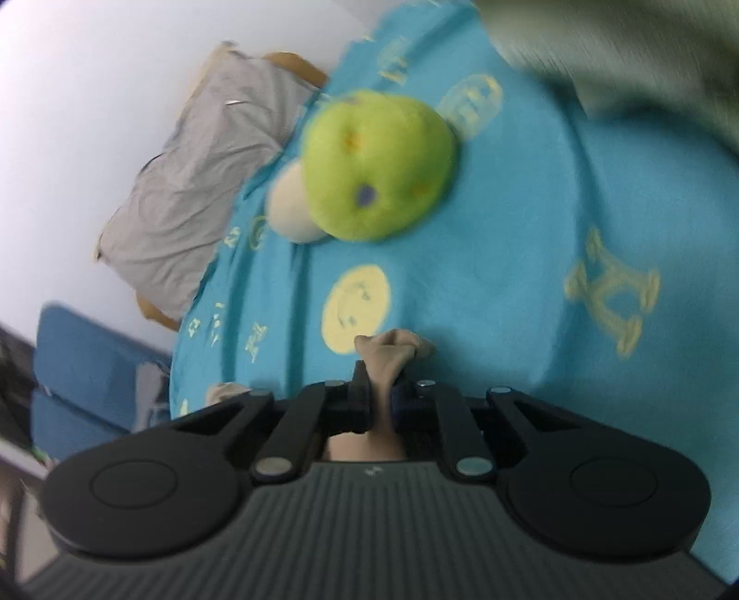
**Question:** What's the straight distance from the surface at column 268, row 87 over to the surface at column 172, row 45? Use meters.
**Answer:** Approx. 0.391 meters

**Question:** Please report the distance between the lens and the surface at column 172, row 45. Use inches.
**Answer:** Approx. 26.1 inches

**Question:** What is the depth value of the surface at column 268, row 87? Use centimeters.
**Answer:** Approx. 68.2 centimeters

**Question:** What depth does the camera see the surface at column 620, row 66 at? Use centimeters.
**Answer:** Approx. 8.3 centimeters

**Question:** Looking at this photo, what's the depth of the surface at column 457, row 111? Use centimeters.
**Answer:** Approx. 26.2 centimeters

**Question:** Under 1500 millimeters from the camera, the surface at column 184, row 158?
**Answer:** Yes

